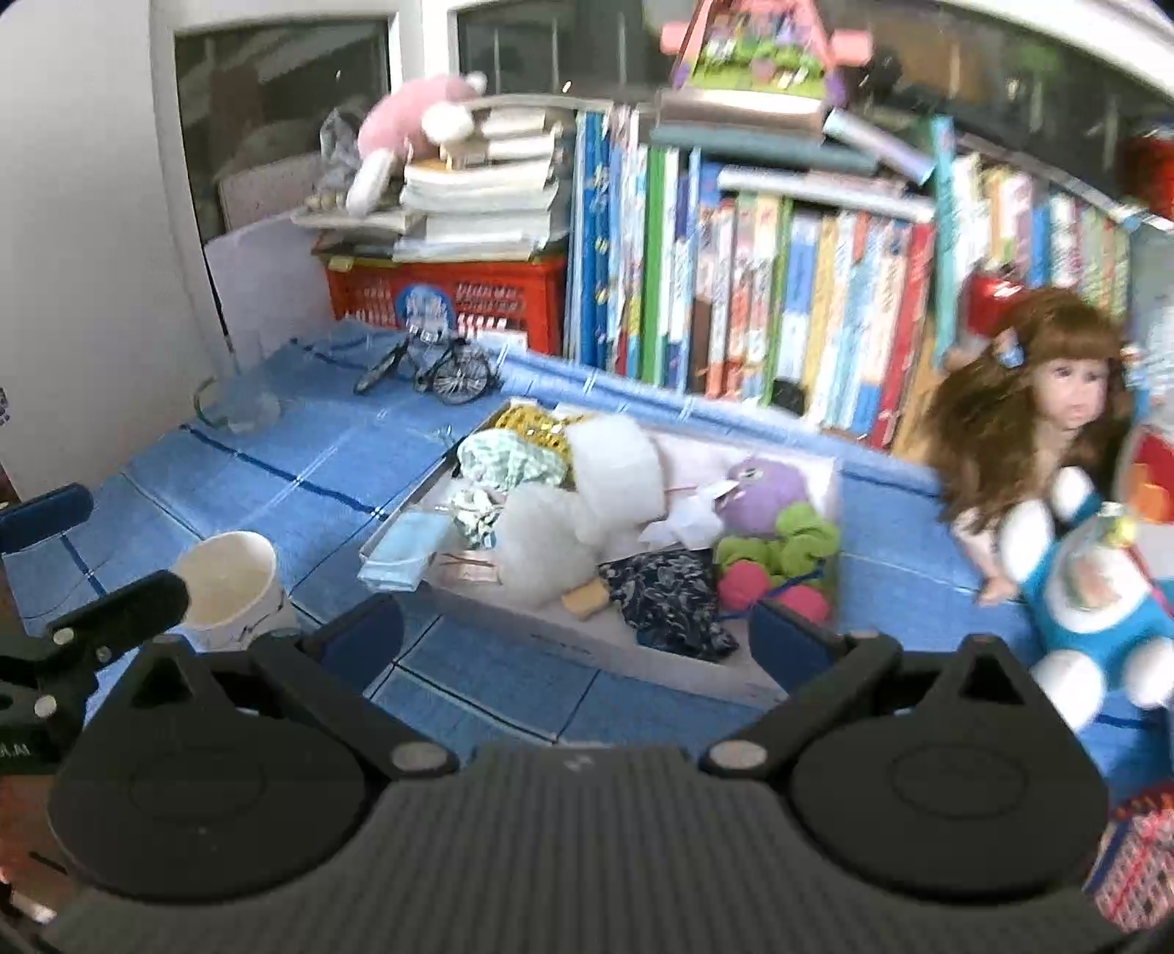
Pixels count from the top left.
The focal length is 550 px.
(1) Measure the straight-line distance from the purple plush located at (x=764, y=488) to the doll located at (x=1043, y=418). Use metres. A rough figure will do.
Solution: Roughly 0.24 m in a straight line.
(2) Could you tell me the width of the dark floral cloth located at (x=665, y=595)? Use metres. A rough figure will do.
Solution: Somewhere near 0.06 m.
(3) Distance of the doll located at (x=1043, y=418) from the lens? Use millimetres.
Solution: Approximately 304 mm.
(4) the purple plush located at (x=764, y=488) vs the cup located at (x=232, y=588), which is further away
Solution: the purple plush
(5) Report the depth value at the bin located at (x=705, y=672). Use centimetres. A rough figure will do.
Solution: Estimated at 27 cm.
